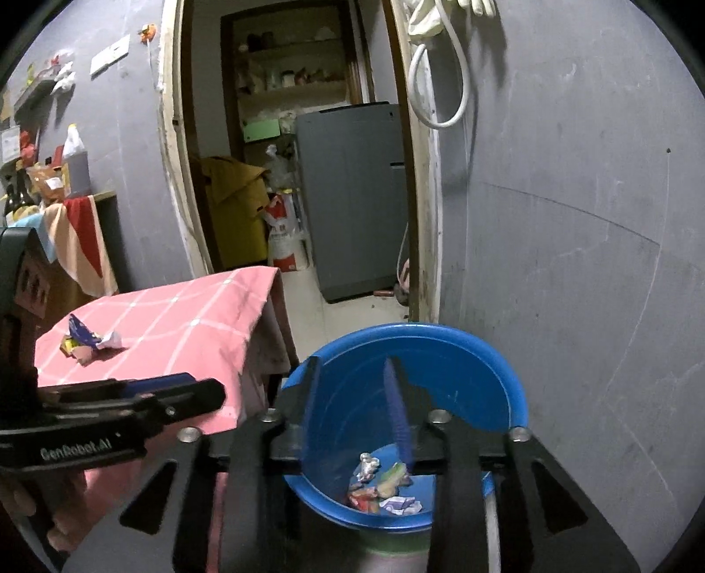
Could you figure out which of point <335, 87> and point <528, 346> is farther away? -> That would be point <335, 87>.
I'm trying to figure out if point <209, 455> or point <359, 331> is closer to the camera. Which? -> Point <209, 455> is nearer the lens.
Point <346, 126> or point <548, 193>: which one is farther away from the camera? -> That's point <346, 126>.
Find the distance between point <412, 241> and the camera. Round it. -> 90 cm from the camera.
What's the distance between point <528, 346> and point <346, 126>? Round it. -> It's about 98 cm.
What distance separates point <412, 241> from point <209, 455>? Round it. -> Approximately 90 cm.
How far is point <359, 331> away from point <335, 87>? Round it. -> Straight line: 192 cm.
